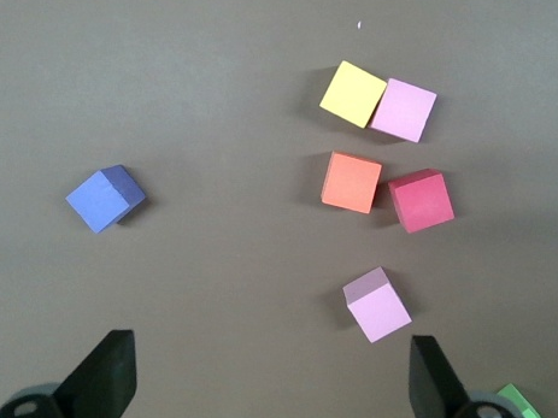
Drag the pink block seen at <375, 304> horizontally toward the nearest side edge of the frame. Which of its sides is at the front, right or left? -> right
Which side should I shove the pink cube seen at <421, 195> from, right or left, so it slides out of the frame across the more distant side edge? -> right
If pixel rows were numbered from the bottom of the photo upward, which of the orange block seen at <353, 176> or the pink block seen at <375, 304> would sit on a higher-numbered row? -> the orange block
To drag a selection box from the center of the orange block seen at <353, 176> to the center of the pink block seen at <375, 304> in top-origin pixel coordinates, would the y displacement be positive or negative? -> positive
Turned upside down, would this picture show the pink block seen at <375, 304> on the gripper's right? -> no
